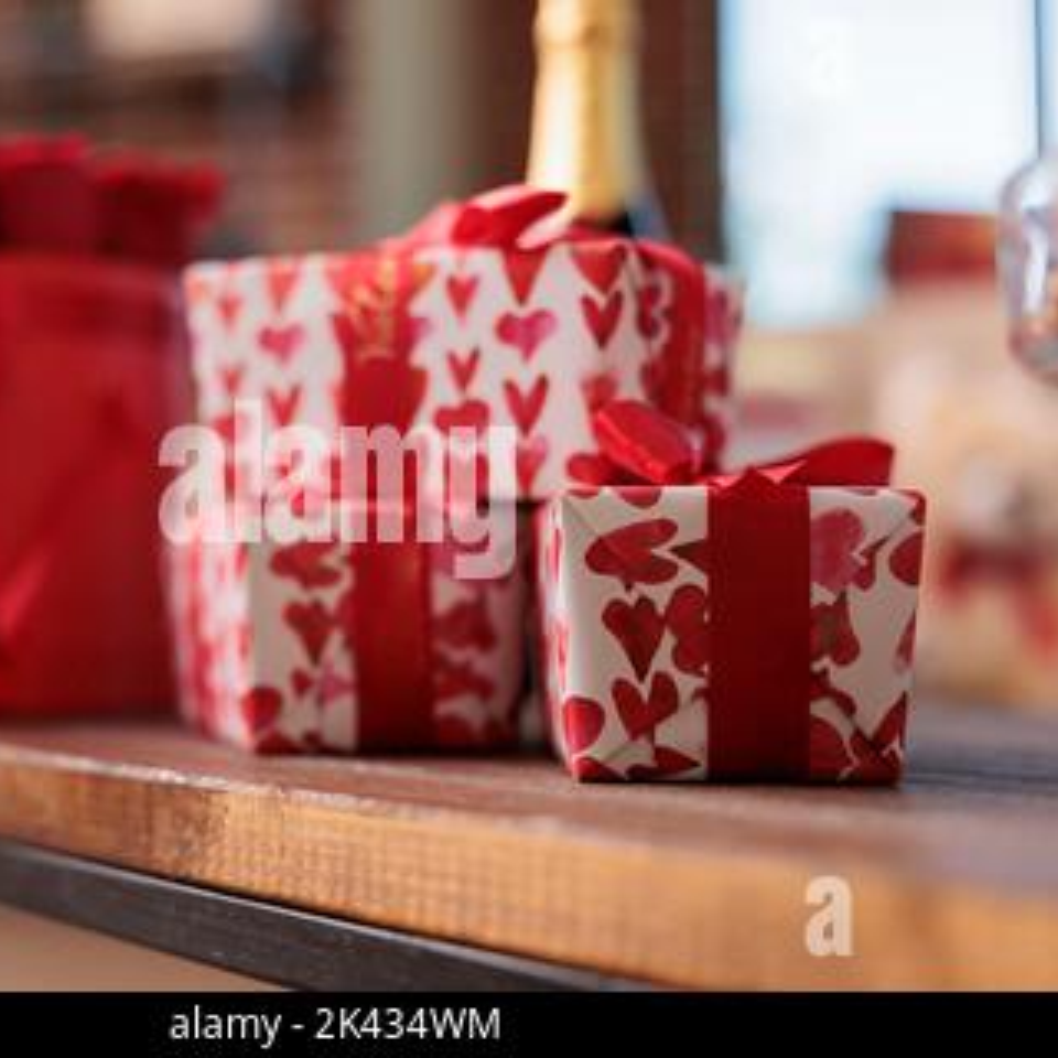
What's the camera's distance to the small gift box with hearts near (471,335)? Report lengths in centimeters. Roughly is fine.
117 cm
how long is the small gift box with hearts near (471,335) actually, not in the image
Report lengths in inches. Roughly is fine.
7 in
